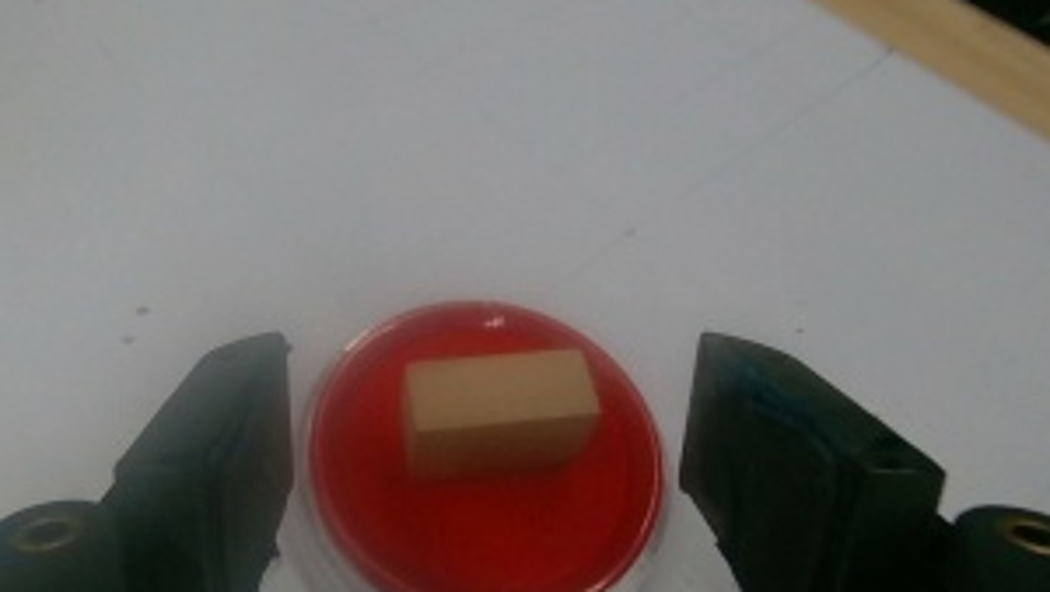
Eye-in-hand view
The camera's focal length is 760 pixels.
Find the tan block. Give the pixel, then the depth in cm. (Use "NOT_FOUND" if it's out of view.)
[498, 408], 14.0 centimeters
At which pixel can you see the red dish, and how far away, in cm? (Use "NOT_FOUND" if it's out of view.)
[484, 541], 15.1 centimeters
